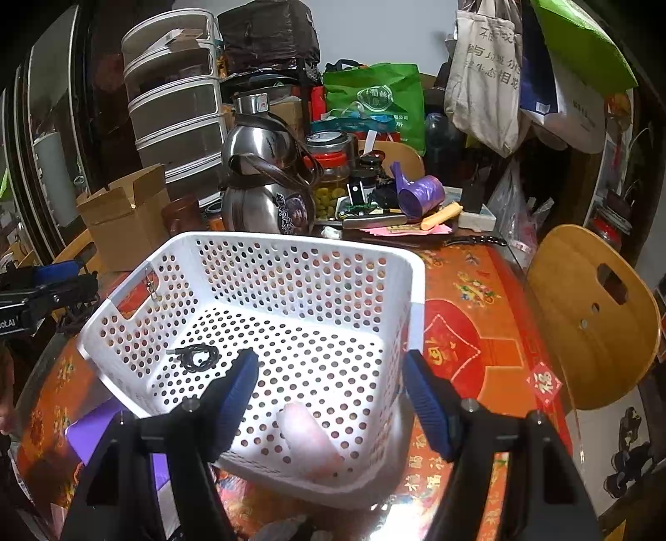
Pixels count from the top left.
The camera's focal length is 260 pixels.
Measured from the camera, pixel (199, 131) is forty-four centimetres away.
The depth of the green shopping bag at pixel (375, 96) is seventy-three centimetres.
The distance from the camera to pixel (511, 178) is fifty-four centimetres.
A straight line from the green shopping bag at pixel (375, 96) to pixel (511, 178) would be fifty-five centimetres long.
